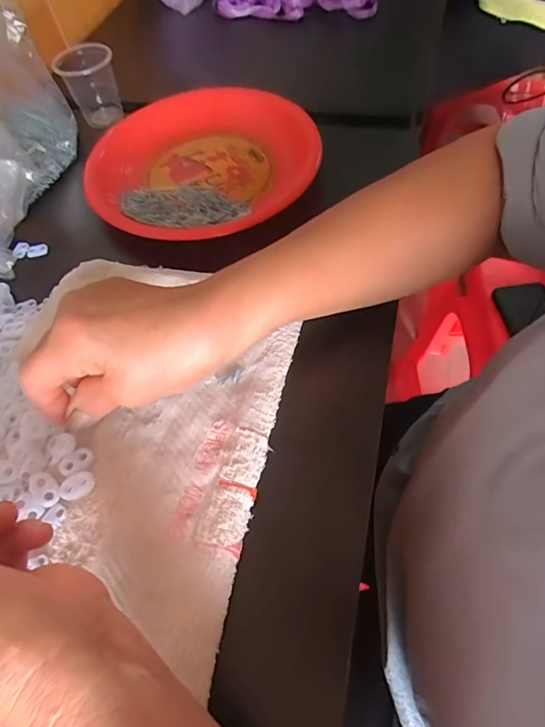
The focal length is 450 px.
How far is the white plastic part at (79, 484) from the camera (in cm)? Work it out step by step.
Opposite edges: (60, 494), (94, 479)
True size: about 2.4 cm
Size in the image = sqrt((94 - 60)^2 + (494 - 479)^2) = 37 px
Depth = focal length * true size / size in the image = 450 * 2.4 / 37 = 29.2 cm
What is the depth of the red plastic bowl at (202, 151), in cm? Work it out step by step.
Opposite edges: (85, 194), (320, 134)
True size: about 23.6 cm
Size in the image = sqrt((320 - 85)^2 + (194 - 134)^2) = 243 px
Depth = focal length * true size / size in the image = 450 * 23.6 / 243 = 43.7 cm
